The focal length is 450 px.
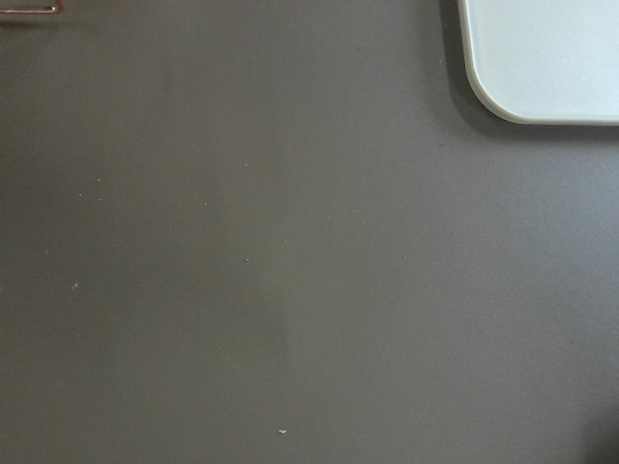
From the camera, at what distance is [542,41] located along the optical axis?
0.287m

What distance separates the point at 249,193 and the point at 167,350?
0.088 m

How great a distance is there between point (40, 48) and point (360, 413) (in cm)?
25.0

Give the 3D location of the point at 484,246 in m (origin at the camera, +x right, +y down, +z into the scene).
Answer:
(0.100, 0.007, 0.259)

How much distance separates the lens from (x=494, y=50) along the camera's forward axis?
0.914 feet

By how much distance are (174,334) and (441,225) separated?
15.5 centimetres

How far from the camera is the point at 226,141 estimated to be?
0.791 feet

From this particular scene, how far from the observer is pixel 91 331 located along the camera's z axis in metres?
0.213

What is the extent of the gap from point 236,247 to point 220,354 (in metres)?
0.054

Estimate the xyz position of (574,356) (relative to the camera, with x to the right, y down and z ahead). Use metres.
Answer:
(0.152, 0.070, 0.258)

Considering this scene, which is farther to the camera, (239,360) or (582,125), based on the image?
(582,125)

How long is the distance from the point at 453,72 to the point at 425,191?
79 mm

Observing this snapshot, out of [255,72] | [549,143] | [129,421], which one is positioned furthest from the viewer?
[549,143]

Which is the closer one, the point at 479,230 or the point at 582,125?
the point at 479,230

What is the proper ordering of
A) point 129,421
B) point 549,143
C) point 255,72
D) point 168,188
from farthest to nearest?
1. point 549,143
2. point 255,72
3. point 168,188
4. point 129,421

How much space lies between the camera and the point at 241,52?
253 millimetres

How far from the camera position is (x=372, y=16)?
27.1 cm

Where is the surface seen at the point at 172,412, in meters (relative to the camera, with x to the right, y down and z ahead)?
(-0.065, 0.085, 0.214)

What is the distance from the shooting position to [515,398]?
24.8 centimetres

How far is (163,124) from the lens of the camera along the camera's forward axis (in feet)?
0.777

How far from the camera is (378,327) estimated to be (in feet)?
0.786

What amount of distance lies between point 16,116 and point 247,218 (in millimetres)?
126
